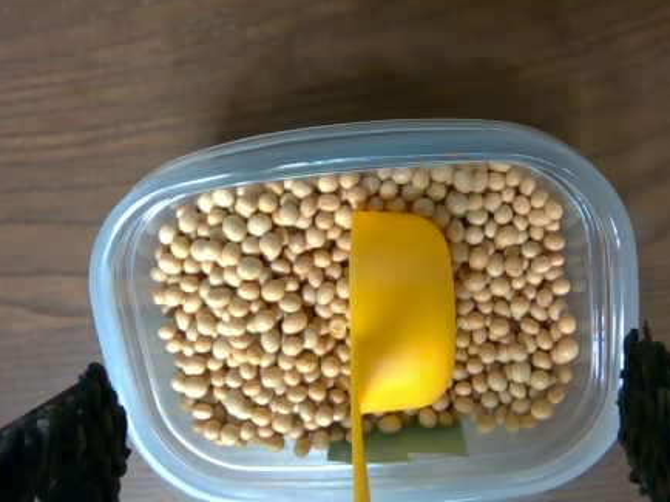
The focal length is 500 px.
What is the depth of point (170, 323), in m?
0.17
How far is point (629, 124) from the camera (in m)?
0.20
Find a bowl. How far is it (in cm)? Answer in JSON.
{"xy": [514, 464], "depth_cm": 16.2}
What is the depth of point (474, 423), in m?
0.17
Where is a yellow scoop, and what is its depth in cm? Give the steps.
Pixel: (400, 283)
Opposite edges: (350, 356), (452, 355)
Size in the image = sqrt((452 - 350)**2 + (356 - 355)**2) = 102 px
Actual size ~ 3.1 cm
Distance = focal length * actual size / size in the image = 500 * 3.1 / 102 = 15.2 cm
